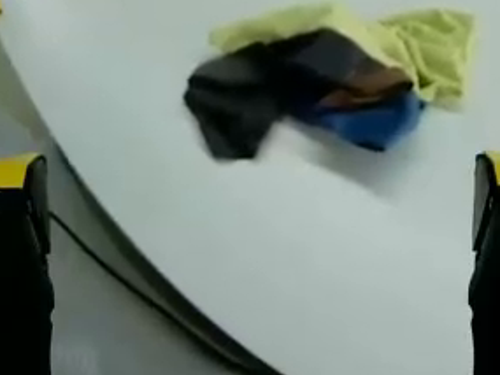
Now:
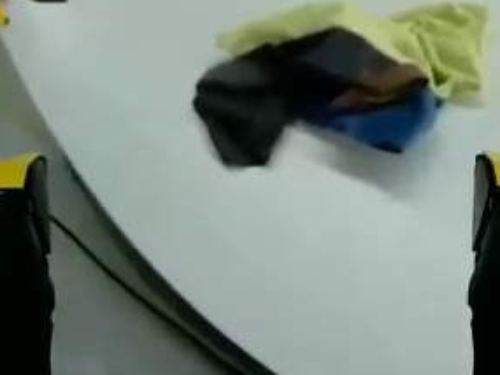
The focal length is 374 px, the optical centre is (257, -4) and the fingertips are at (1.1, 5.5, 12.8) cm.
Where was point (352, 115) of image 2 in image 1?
[339, 115]
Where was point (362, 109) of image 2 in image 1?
[348, 109]
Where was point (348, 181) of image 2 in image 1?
[333, 178]
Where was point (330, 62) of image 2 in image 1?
[319, 62]
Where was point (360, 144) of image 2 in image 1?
[345, 142]
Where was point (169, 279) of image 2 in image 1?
[165, 273]
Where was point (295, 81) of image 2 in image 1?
[285, 80]
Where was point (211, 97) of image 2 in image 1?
[202, 92]
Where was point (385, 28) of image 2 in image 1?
[373, 32]
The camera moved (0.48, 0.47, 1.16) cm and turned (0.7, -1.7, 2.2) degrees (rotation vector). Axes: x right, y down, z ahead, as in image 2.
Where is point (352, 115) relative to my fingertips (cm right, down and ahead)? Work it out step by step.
In image 1: (339, 115)
Lens distortion: small
Without the rotation = (339, 115) rotated by (-0.7, 1.7, -2.2) degrees = (356, 117)
Disparity in x = 356 - 352 = 4 px, too small to triangulate
Depth ≈ 28.3 cm
Right of the camera ≈ 7.6 cm
Down from the camera ≈ 9.6 cm
From the fingertips = (right, down, depth) - fingertips = (7.6, 9.6, 28.3) - (1.1, 5.5, 12.8) = (6.5, 4.1, 15.5) cm
Would closing now pinch that exact spot? no
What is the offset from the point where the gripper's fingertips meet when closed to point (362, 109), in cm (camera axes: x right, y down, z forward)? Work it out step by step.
In image 1: (348, 109)
Lens distortion: small
Without the rotation = (348, 109) rotated by (-0.7, 1.7, -2.2) degrees = (365, 111)
Disparity in x = 365 - 362 = 3 px, too small to triangulate
Depth ≈ 28.7 cm
Right of the camera ≈ 8.6 cm
Down from the camera ≈ 9.2 cm
From the fingertips = (right, down, depth) - fingertips = (8.6, 9.2, 28.7) - (1.1, 5.5, 12.8) = (7.5, 3.7, 15.9) cm
Would closing now pinch that exact spot? no
